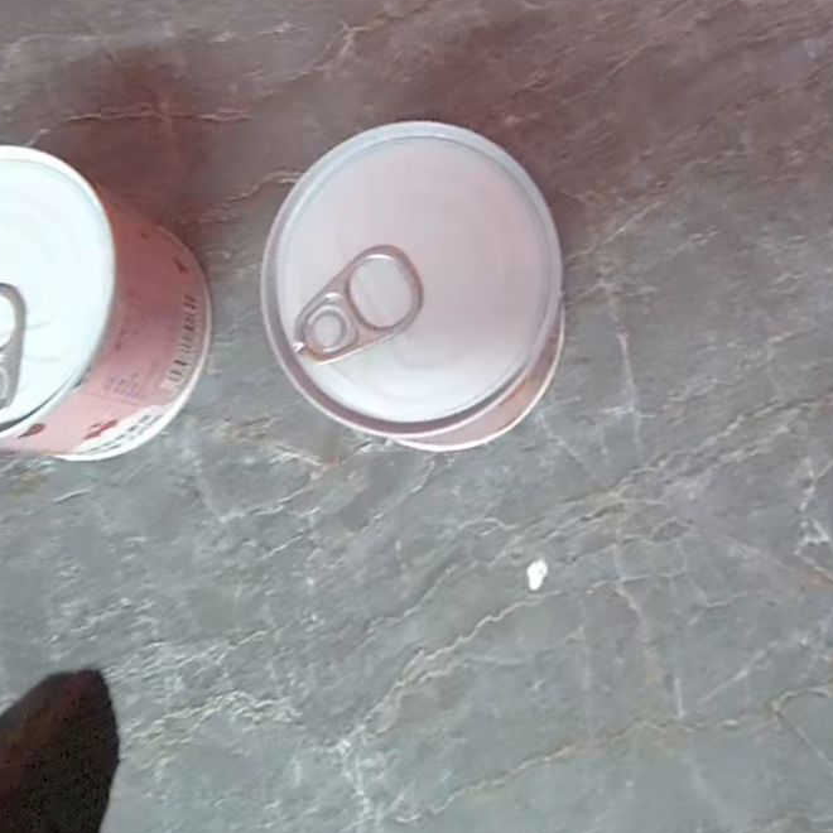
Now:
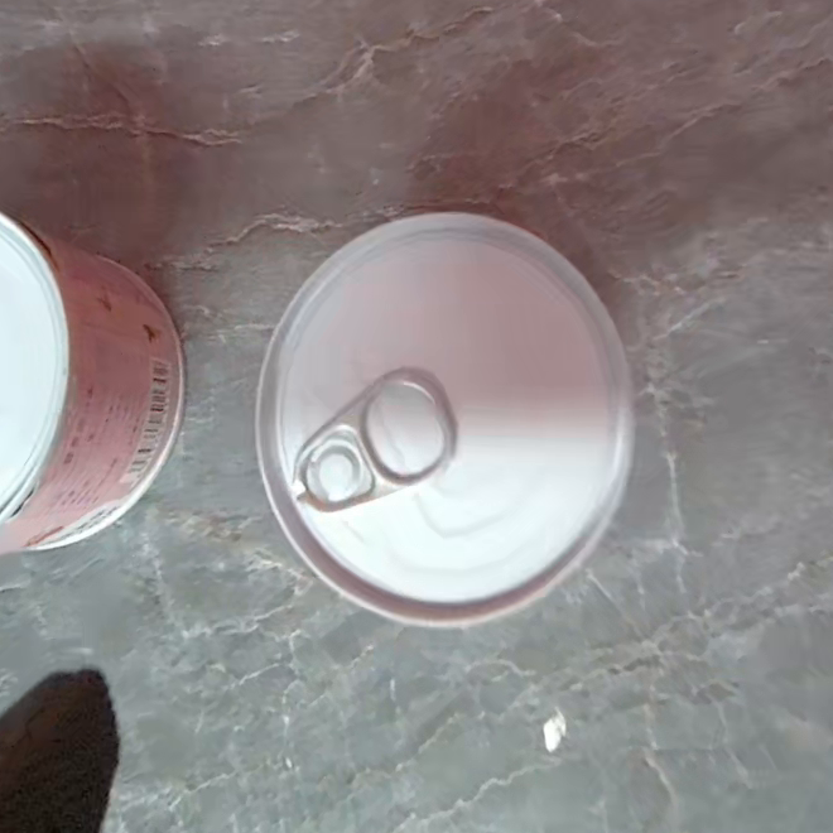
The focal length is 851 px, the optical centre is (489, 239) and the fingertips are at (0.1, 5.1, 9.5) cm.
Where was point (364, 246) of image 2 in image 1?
[340, 156]
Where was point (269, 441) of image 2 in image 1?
[274, 315]
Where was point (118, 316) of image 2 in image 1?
[153, 245]
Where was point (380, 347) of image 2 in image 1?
[358, 232]
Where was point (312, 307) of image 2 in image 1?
[302, 207]
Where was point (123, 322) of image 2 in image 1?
[157, 251]
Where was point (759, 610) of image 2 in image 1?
[706, 458]
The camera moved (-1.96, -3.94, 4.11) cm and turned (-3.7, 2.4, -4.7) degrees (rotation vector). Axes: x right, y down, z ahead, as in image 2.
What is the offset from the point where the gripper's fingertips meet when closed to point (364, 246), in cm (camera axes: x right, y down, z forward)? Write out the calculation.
Match in image 1: (340, 156)
Lens distortion: small
Without the rotation = (340, 156) rotated by (3.7, -2.4, 4.7) degrees = (311, 86)
Disparity in y = 86 - 246 = -160 px
Pixels from centre = 86 - 239 = -153 px
Depth = (focal length × move down - pixels from centre × move ahead) / disparity = (851 × (-3.94) - (-153) × 4.11) / (-160) = (-3352.94 - (-628.83)) / (-160) = -2724.11 / (-160) = 17.0 cm
Right of the camera = (x - centre x) × depth / focal length = (364 - 489) × 17.0 / 851 = -2.5 cm
Down from the camera = (y - centre y) × depth / focal length = (246 - 239) × 17.0 / 851 = 0.1 cm
Offset = (right, down, depth) - fingertips = (-2.5, 0.1, 17.0) - (0.1, 5.1, 9.5) = (-2.6, -5.0, 7.5) cm
Is that point where the fingertips would close? no
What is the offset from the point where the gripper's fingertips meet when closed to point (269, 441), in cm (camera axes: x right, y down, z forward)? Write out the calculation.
Match in image 1: (274, 315)
Lens distortion: small
Without the rotation = (274, 315) rotated by (3.7, -2.4, 4.7) degrees = (233, 241)
Disparity in y = 241 - 441 = -200 px
Pixels from centre = 241 - 239 = 2 px
Depth = (focal length × move down - pixels from centre × move ahead) / disparity = (851 × (-3.94) - 2 × 4.11) / (-200) = (-3352.94 - 8.22) / (-200) = -3361.16 / (-200) = 16.8 cm
Right of the camera ≈ -4.4 cm
Down from the camera ≈ 3.7 cm
Offset = (right, down, depth) - fingertips = (-4.4, 3.7, 16.8) - (0.1, 5.1, 9.5) = (-4.5, -1.4, 7.3) cm
Is that point where the fingertips would close? no
